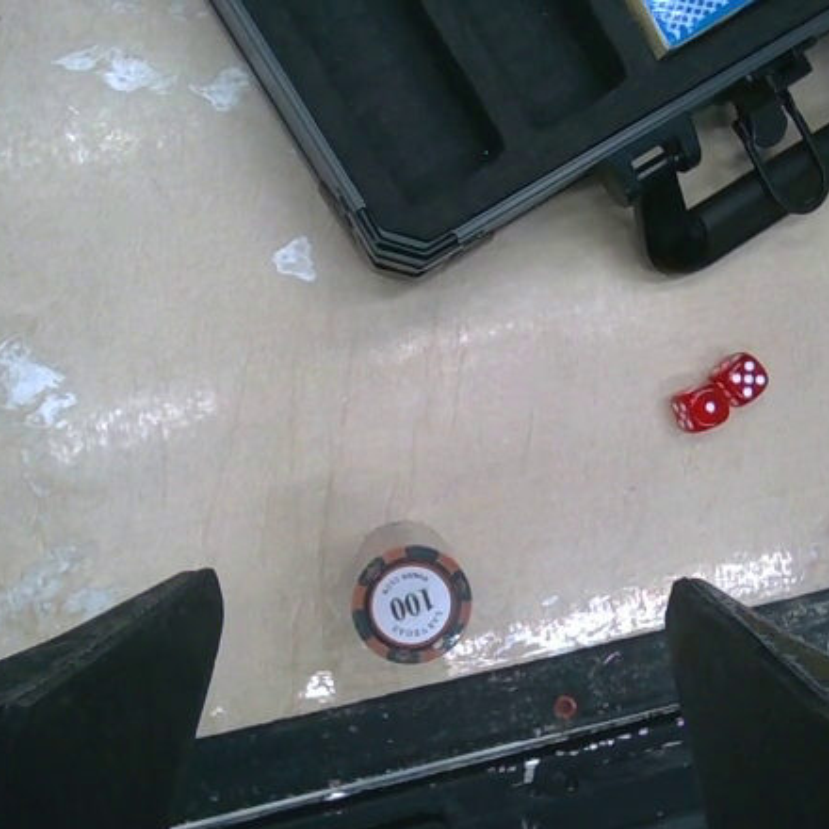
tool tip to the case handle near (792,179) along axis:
0.224 m
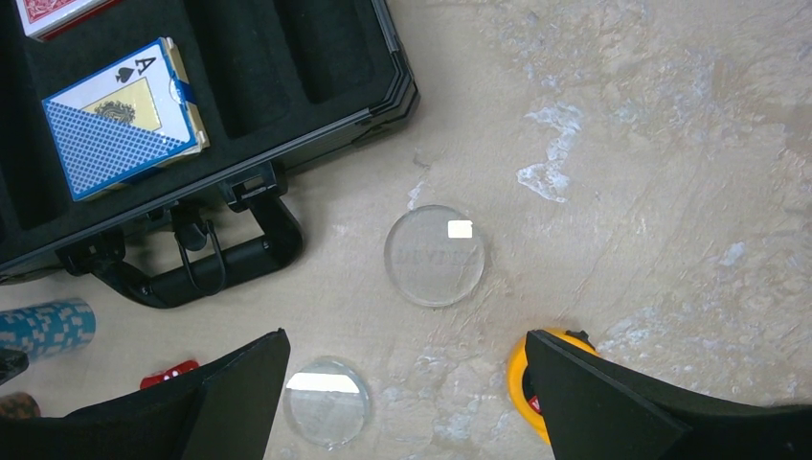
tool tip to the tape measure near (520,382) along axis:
0.035 m
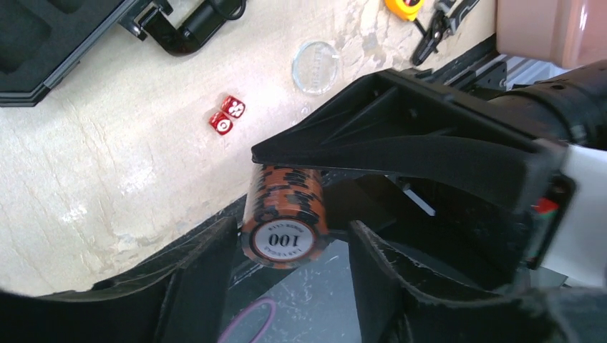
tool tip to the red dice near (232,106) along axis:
0.171 m
